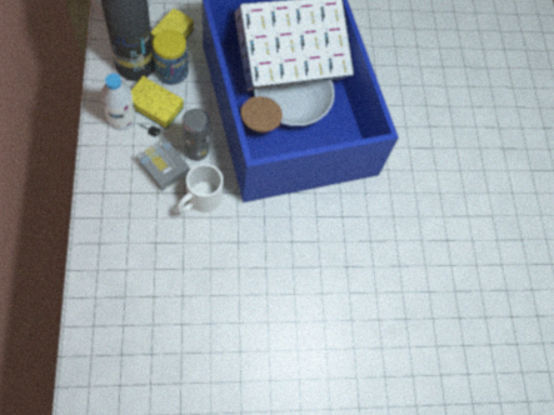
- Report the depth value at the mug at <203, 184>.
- 4.6 ft
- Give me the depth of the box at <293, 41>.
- 4.5 ft
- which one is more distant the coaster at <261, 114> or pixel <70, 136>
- pixel <70, 136>
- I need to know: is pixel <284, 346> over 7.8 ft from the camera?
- no
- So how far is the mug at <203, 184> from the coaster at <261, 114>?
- 0.6 ft
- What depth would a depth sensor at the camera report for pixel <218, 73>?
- 4.5 ft
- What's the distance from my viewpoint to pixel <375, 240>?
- 4.6 ft
